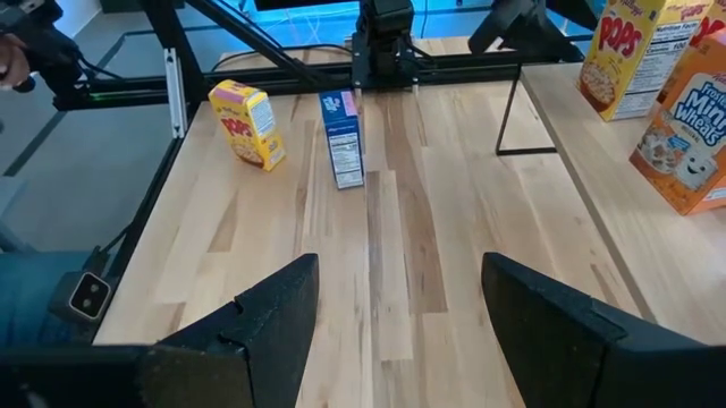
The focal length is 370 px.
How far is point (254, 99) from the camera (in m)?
0.49
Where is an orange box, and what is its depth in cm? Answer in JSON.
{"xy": [678, 154], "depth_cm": 29.2}
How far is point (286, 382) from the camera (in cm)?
7.8
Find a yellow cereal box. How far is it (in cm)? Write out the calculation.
Position in the image: (241, 102)
Endpoints: (230, 80), (271, 169)
Size in the image = sqrt((271 - 230)**2 + (169 - 80)**2) = 98 px
Physical size ~ 13.9 cm
Depth = focal length * physical size / size in the image = 370 * 13.9 / 98 = 52.5 cm
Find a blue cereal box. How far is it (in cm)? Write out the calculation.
Position in the image: (336, 100)
Endpoints: (336, 91), (351, 186)
Size in the image = sqrt((351 - 336)**2 + (186 - 91)**2) = 96 px
Physical size ~ 13.4 cm
Depth = focal length * physical size / size in the image = 370 * 13.4 / 96 = 51.6 cm
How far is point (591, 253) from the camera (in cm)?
45.2
